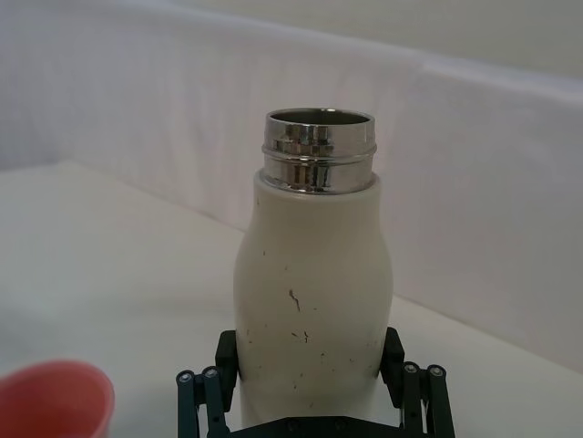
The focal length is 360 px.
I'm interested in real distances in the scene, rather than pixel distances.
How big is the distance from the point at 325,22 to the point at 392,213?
0.850 feet

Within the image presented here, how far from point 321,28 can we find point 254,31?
86 mm

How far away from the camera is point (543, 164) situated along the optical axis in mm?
366

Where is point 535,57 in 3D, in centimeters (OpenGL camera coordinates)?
(25.5, 17.8, -37.7)

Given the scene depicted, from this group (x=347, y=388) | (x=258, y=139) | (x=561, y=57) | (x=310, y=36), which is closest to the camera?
(x=347, y=388)

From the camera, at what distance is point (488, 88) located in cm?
36.8

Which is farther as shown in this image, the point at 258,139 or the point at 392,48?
the point at 258,139

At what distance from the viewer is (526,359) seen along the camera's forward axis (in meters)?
0.42

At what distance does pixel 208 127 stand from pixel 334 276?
0.46 meters

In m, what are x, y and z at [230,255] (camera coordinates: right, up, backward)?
(-0.092, -0.044, -0.512)

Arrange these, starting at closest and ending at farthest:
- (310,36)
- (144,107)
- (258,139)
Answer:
1. (310,36)
2. (258,139)
3. (144,107)

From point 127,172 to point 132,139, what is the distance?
6.6 cm

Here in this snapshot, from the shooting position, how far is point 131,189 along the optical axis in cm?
66.0

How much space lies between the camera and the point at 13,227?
0.48 m

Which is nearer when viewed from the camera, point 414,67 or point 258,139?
point 414,67

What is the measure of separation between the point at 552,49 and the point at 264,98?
1.067 ft

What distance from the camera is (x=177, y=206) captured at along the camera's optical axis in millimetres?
628

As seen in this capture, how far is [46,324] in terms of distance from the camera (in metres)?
0.34

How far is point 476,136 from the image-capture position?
384mm

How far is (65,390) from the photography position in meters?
0.21

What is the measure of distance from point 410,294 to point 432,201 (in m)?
0.13

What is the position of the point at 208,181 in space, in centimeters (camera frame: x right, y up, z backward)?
(-13.6, 6.8, -56.4)

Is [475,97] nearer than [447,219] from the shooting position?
Yes
